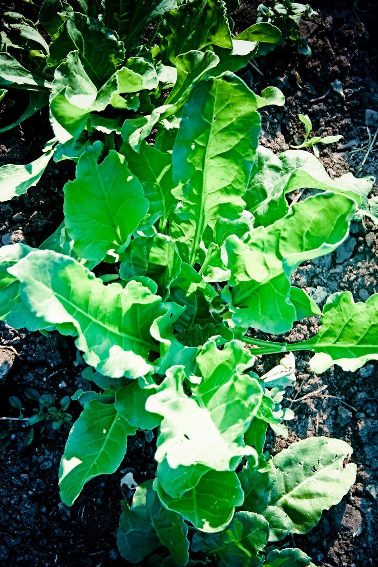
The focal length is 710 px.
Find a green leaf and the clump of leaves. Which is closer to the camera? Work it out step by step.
Green leaf: pixel (214, 154), depth: about 56.5 cm
Clump of leaves: pixel (314, 138), depth: about 71.9 cm
Depths: 56.5 < 71.9
Closer: green leaf
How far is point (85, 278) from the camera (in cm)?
51.2
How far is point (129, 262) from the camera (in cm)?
59.8
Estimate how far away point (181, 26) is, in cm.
62.3
